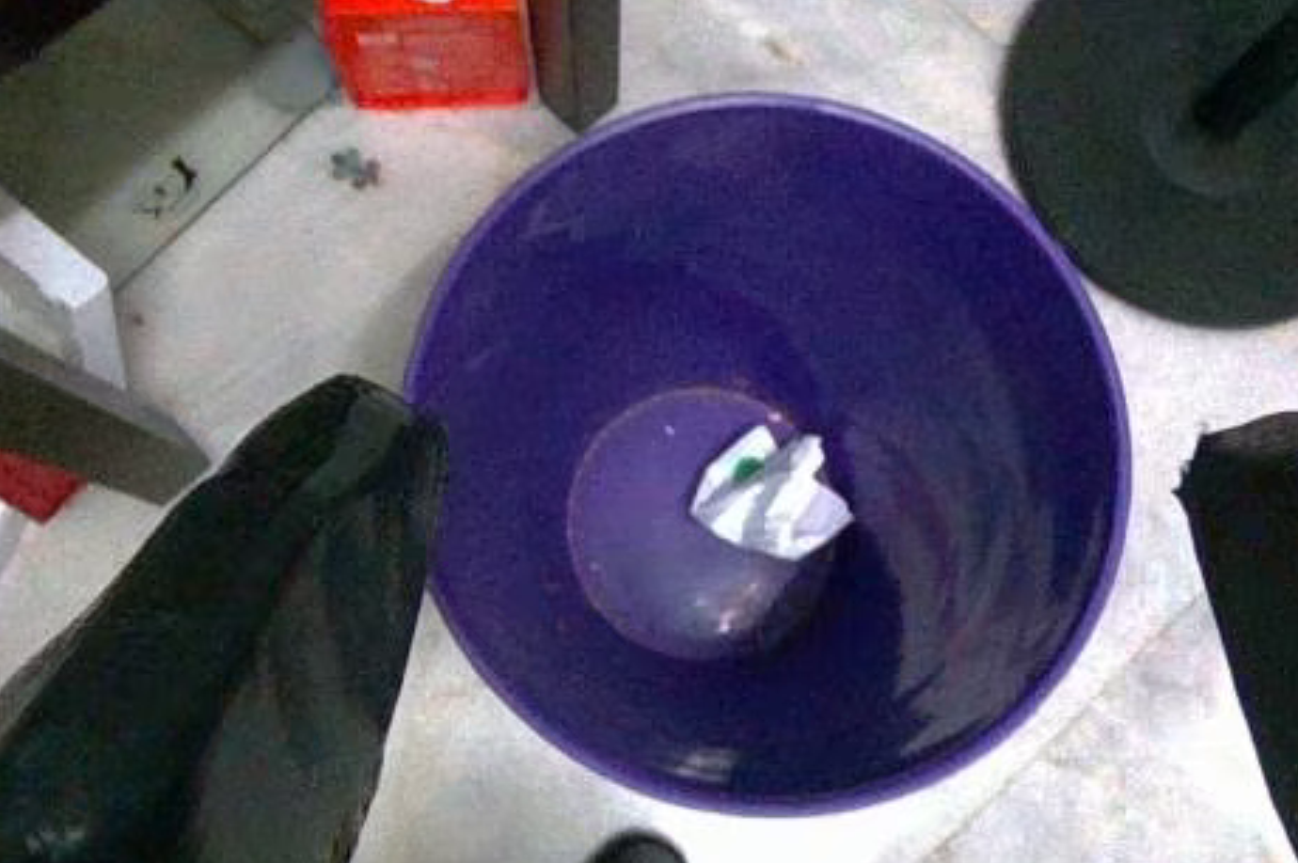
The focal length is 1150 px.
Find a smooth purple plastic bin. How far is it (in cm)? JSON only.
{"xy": [1031, 576], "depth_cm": 46.7}
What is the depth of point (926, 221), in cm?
46.9
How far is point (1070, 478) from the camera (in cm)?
45.2
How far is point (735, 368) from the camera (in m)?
0.674
